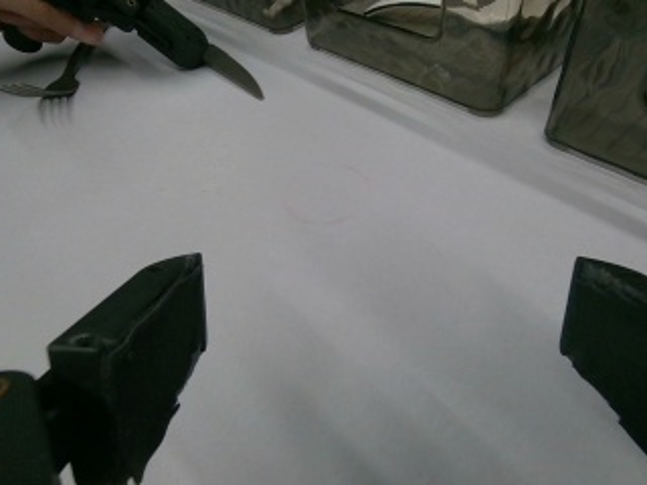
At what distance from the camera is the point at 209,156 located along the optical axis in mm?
231

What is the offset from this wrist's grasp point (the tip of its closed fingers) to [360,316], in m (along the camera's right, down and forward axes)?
(0.000, 0.019, 0.043)

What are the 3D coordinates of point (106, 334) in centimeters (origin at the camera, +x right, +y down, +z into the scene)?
(-3.0, 1.3, 6.1)

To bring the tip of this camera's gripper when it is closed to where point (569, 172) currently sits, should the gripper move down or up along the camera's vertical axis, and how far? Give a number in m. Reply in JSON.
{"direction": "up", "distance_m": 0.037}

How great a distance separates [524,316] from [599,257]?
4.0 cm

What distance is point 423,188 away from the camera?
193 millimetres

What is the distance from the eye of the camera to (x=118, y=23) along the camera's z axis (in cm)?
27.7

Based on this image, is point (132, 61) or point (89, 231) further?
point (132, 61)

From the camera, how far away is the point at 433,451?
0.12 meters

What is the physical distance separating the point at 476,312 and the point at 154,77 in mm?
263

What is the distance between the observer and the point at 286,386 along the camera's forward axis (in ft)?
0.46

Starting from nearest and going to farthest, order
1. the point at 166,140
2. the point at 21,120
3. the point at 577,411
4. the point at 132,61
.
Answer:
1. the point at 577,411
2. the point at 166,140
3. the point at 21,120
4. the point at 132,61

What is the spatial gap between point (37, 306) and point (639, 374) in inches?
7.84

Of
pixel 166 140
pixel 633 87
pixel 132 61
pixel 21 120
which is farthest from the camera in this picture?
pixel 132 61

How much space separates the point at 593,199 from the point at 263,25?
26.1cm

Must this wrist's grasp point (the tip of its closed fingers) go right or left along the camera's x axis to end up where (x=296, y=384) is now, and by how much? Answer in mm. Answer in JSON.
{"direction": "left", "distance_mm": 22}

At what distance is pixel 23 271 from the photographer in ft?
0.63

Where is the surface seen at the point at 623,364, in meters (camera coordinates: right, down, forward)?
(0.053, 0.021, 0.074)

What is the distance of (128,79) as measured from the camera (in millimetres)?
304

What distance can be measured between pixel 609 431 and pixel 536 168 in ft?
0.37

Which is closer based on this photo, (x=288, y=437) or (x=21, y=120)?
(x=288, y=437)

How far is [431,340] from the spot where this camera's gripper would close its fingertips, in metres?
0.05

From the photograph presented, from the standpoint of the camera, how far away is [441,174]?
0.20 meters

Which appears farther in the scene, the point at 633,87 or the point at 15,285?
the point at 15,285

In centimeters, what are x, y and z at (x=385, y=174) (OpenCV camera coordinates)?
(2.9, -3.1, 20.3)

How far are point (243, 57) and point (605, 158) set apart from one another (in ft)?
0.76

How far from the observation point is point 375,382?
0.14 m
